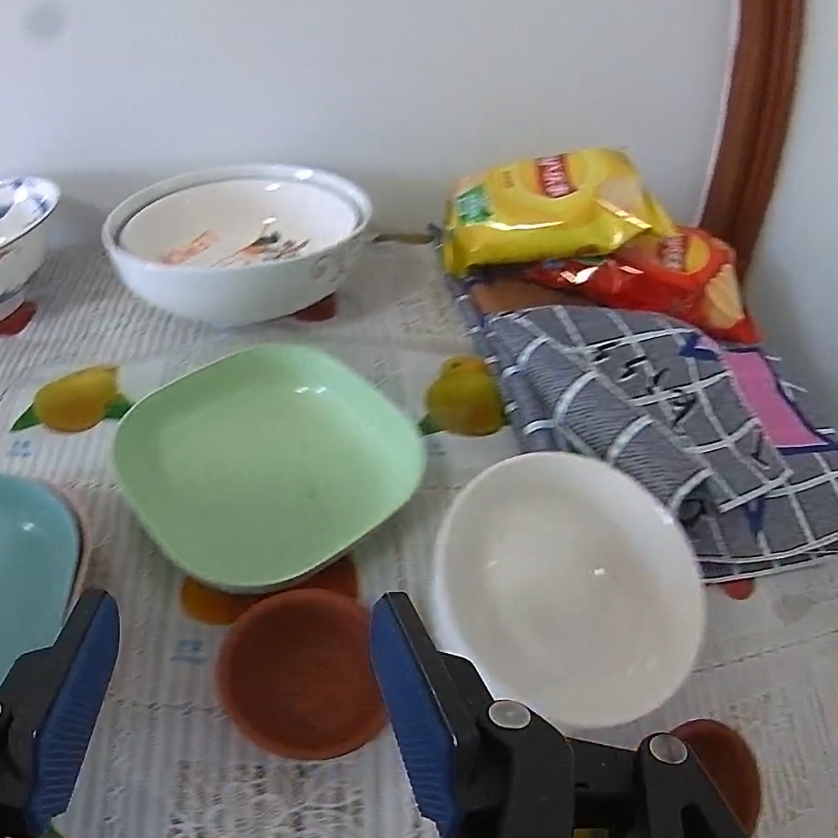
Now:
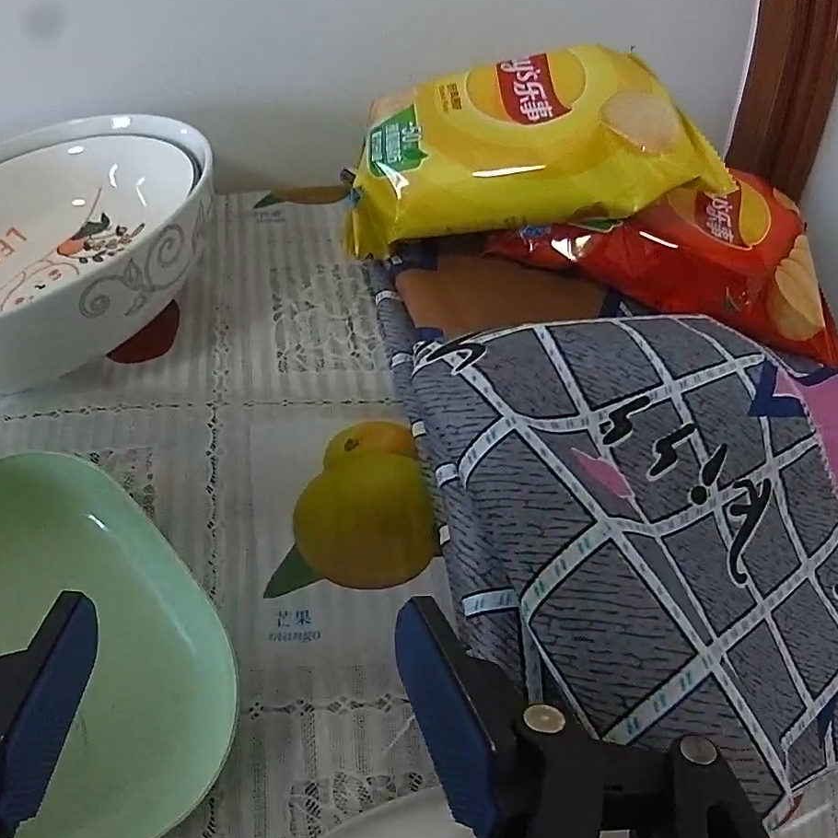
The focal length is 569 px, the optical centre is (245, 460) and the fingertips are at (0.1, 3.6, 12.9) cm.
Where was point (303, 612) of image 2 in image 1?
[437, 444]
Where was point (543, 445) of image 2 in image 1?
[560, 346]
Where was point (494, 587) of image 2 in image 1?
[542, 418]
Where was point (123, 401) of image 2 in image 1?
[310, 339]
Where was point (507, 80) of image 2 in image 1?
[541, 170]
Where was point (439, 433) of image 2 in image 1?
[505, 348]
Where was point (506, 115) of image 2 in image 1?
[540, 191]
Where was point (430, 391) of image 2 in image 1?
[499, 329]
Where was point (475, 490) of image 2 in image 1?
[527, 372]
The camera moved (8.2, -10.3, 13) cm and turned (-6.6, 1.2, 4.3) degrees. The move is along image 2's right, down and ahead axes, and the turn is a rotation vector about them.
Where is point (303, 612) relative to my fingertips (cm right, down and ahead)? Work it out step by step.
Match in image 1: (437, 444)
Lens distortion: small
With the camera's turn undone = (437, 444) rotated by (6.6, -1.2, -4.3) degrees = (422, 364)
Shift in y = 364 − 612 = -248 px
Pixels from centre = 364 − 460 = -96 px
Depth = (focal length × move down − pixels from centre × move ahead) / shift = (569 × (-10.3) − (-96) × 13) / (-248) = (-5860.7 − (-1248)) / (-248) = -4612.7 / (-248) = 18.6 cm
Right of the camera ≈ 2.0 cm
Down from the camera ≈ 5.1 cm
From the fingertips = (right, down, depth) − fingertips = (2.0, 5.1, 18.6) − (0.1, 3.6, 12.9) = (1.9, 1.5, 5.7) cm
Between the fingers? no
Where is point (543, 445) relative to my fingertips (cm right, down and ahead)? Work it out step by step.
Match in image 1: (560, 346)
Lens distortion: too large to triangulate
Estimated depth ≈ 14.1 cm
Right of the camera ≈ 8.2 cm
Down from the camera ≈ -0.4 cm
From the fingertips = (right, down, depth) − fingertips = (8.2, -0.4, 14.1) − (0.1, 3.6, 12.9) = (8.1, -4.0, 1.2) cm
Between the fingers? no
